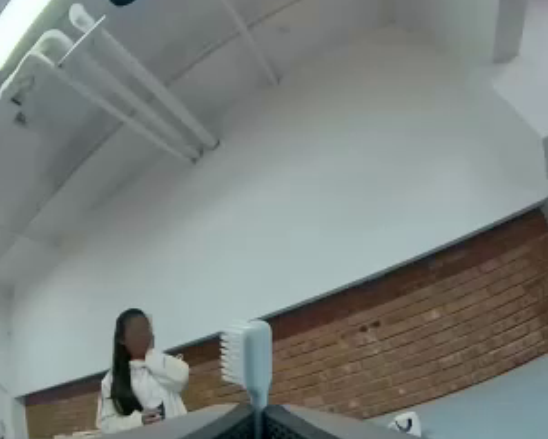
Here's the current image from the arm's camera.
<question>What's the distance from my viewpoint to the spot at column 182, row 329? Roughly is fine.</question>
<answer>5 feet.</answer>
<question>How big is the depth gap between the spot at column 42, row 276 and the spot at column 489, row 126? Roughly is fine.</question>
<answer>5 feet.</answer>
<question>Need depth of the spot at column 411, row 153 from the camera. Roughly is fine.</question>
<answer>5 feet.</answer>
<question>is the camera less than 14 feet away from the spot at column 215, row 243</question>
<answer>Yep.</answer>
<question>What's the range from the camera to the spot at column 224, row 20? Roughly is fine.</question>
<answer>6 feet.</answer>
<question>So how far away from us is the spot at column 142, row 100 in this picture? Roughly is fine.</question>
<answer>5 feet.</answer>
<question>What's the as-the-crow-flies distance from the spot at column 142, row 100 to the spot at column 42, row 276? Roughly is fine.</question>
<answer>10 feet.</answer>
